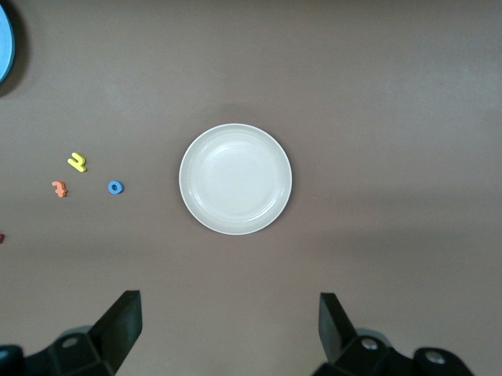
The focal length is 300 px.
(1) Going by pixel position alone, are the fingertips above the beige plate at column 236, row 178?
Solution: no
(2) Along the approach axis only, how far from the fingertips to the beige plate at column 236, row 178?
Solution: 0.396 m
